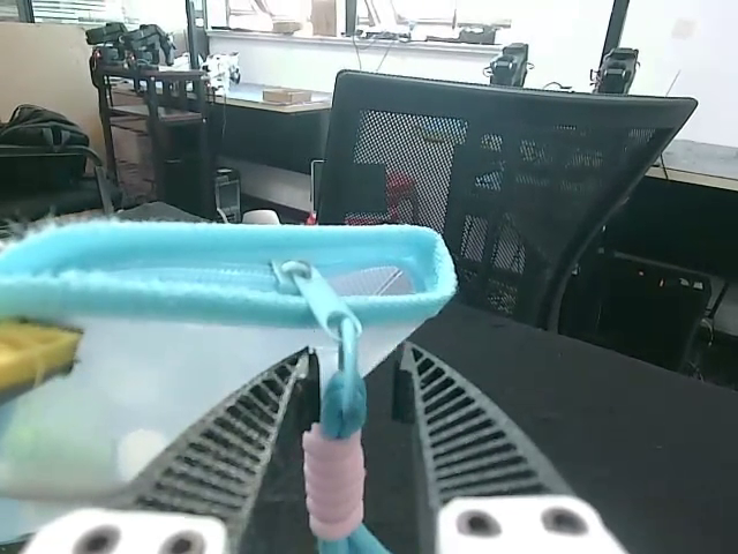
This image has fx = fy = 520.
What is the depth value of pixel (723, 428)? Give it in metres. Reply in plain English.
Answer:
The camera sees pixel (723, 428) at a depth of 0.343 m.
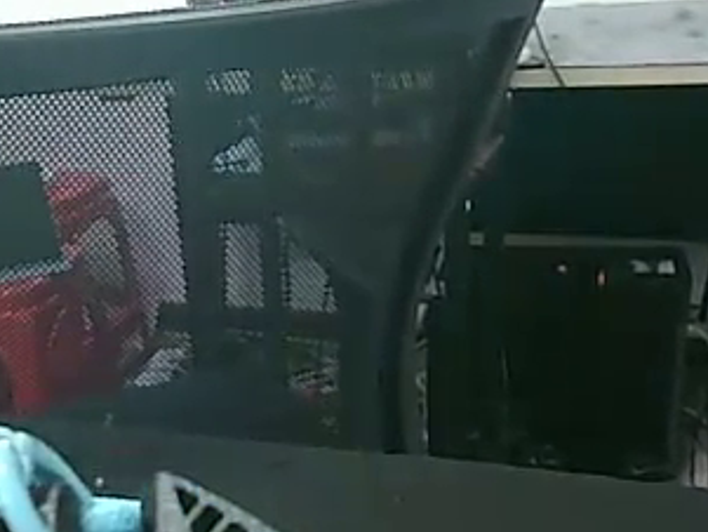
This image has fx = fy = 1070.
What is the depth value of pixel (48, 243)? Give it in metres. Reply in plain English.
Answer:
The camera sees pixel (48, 243) at a depth of 0.679 m.
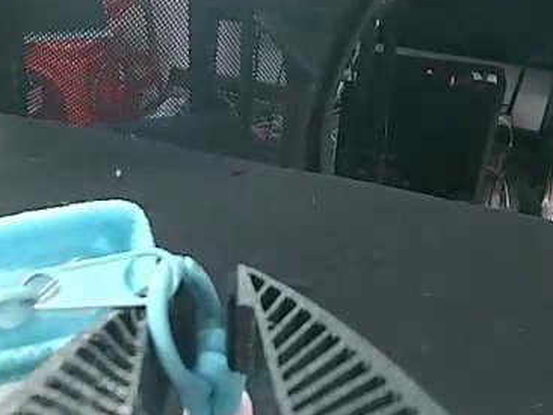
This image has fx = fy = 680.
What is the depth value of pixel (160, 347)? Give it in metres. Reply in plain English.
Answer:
The camera sees pixel (160, 347) at a depth of 0.118 m.
